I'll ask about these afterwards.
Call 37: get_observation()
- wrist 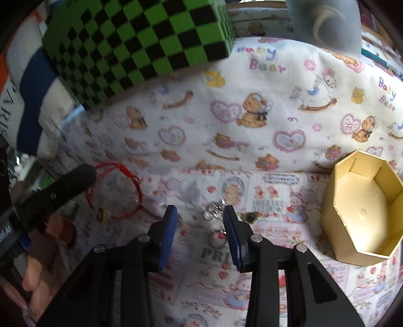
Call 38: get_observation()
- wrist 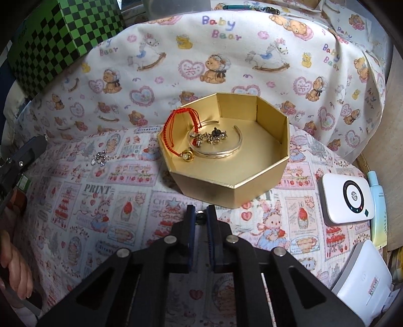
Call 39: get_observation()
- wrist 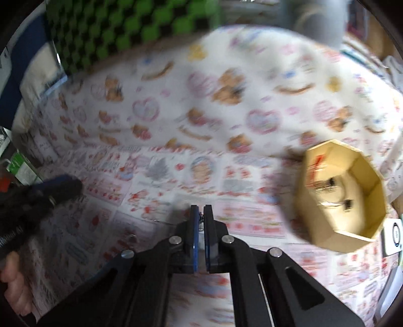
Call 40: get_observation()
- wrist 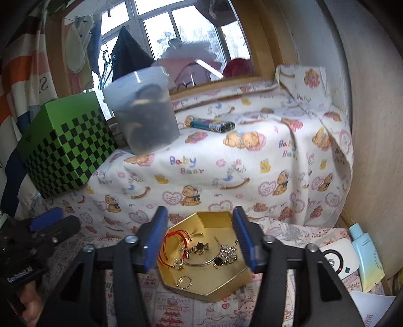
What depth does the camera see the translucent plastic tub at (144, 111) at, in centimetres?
16.7
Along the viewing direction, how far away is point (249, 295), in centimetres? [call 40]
12.3
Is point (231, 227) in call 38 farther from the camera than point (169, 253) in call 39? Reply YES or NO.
YES.
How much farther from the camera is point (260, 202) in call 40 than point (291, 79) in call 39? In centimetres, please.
10.6
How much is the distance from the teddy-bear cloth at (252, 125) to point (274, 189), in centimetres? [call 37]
7.8
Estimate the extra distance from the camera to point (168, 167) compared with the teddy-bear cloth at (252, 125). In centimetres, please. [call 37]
9.6
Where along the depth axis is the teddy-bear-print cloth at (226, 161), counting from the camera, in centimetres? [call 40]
17.2
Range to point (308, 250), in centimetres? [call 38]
9.9
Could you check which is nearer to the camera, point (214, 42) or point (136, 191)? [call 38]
point (214, 42)
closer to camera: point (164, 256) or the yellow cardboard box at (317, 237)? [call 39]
point (164, 256)
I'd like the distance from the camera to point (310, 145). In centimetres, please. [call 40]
15.7
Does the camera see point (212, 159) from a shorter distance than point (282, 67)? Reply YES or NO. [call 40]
YES.
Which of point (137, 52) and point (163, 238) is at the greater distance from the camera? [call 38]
point (137, 52)
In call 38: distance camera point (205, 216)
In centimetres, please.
12.4
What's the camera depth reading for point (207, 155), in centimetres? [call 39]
18.9
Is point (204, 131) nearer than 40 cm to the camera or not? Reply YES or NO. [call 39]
YES.
